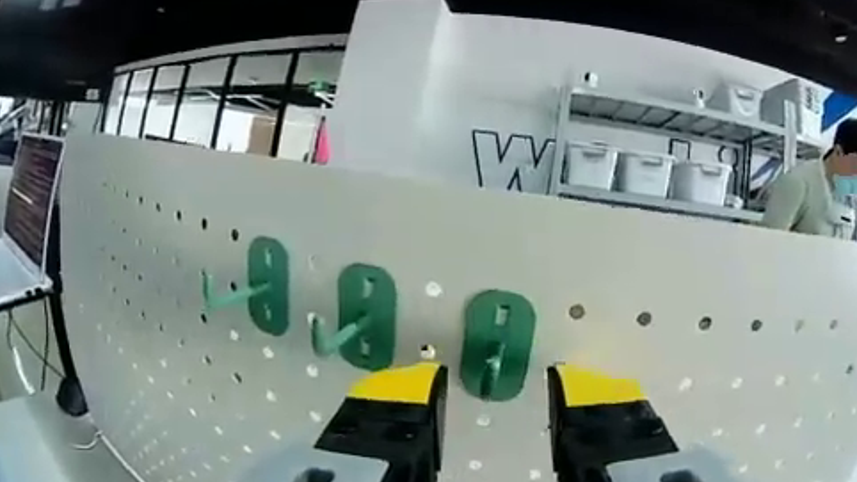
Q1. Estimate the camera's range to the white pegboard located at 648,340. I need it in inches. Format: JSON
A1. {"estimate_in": 4.8}

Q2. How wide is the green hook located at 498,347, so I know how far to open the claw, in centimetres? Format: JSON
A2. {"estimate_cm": 2.4}

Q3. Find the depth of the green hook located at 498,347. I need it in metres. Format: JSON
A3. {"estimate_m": 0.127}

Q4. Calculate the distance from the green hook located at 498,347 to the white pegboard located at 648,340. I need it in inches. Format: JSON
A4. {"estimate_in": 2.2}

